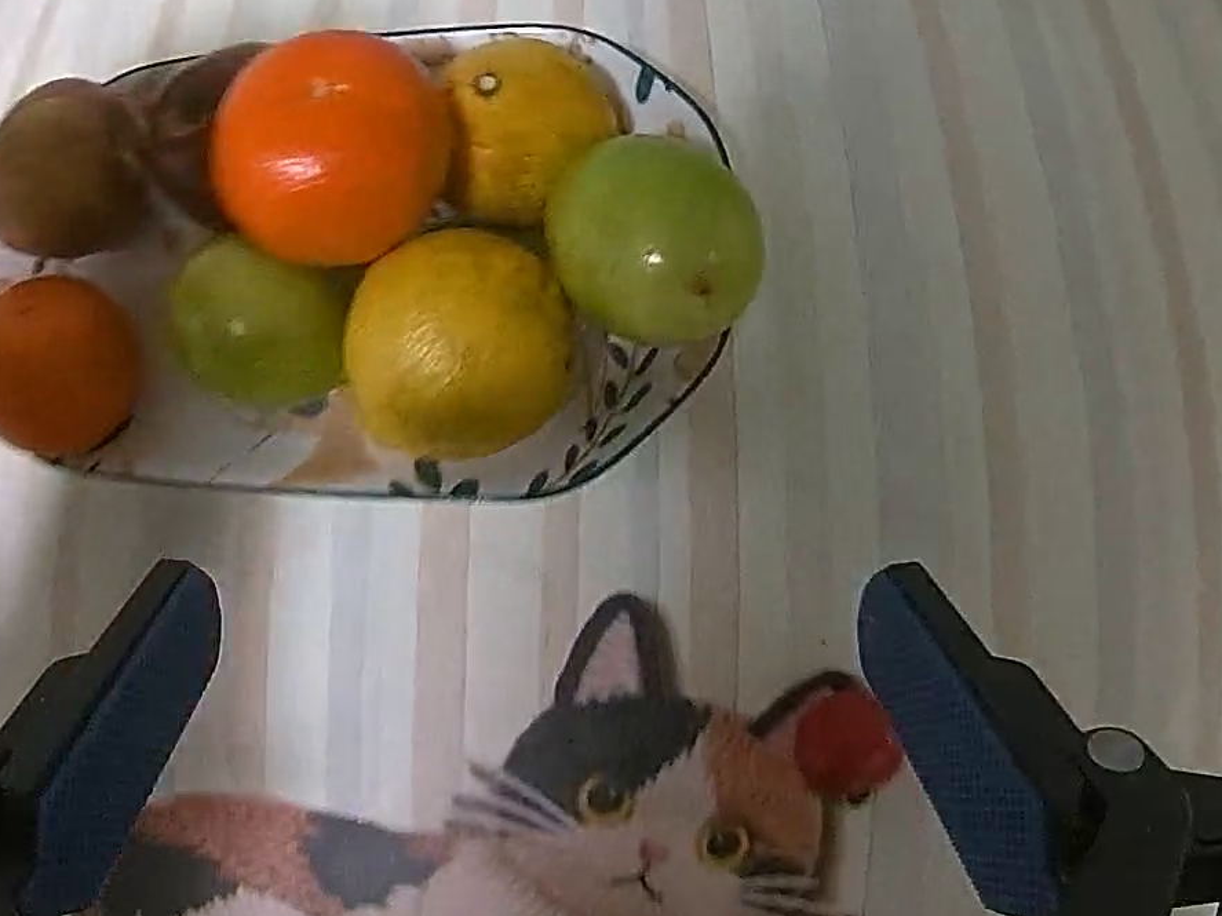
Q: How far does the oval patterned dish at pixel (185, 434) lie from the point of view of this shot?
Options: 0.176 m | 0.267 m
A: 0.267 m
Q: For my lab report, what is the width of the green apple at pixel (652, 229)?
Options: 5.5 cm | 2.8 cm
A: 5.5 cm
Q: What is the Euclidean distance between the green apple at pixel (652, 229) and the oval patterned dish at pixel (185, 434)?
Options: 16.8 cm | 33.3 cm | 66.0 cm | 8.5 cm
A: 16.8 cm
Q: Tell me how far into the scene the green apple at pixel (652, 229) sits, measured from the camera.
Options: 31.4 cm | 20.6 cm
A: 20.6 cm
